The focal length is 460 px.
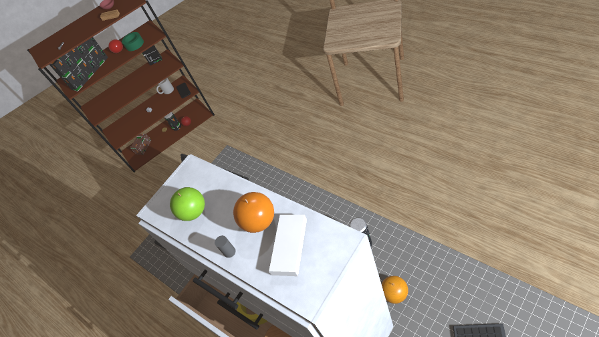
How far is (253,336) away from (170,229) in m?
0.429

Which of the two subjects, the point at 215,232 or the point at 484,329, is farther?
the point at 484,329

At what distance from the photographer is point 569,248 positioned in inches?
82.67

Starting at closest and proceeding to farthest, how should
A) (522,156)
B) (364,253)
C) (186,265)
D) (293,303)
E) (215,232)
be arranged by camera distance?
(293,303), (364,253), (215,232), (186,265), (522,156)

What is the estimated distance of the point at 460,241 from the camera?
7.376 ft

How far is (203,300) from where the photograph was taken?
1351mm

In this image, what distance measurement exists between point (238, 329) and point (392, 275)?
0.466 meters

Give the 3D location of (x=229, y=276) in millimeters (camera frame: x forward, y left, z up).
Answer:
(921, 140, -216)

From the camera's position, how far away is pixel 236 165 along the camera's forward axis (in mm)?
1826

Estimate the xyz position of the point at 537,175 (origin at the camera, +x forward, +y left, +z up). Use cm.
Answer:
(235.0, -121.4, -3.6)

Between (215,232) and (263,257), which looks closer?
(263,257)

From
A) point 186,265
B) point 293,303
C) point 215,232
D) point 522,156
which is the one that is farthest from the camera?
point 522,156

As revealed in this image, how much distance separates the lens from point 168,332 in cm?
235.6

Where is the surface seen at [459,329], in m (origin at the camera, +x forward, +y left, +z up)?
(1.251, -0.436, -0.439)

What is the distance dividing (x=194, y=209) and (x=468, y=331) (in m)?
0.814

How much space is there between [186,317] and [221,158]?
99.6cm

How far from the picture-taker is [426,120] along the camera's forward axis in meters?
2.737

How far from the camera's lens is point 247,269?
0.909 meters

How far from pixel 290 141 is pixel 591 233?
1676 mm

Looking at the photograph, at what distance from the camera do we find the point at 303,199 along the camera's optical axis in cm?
165.1

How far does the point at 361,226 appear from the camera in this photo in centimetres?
137.8

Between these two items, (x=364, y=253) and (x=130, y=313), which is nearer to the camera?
(x=364, y=253)

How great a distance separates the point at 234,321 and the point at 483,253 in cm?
138.5
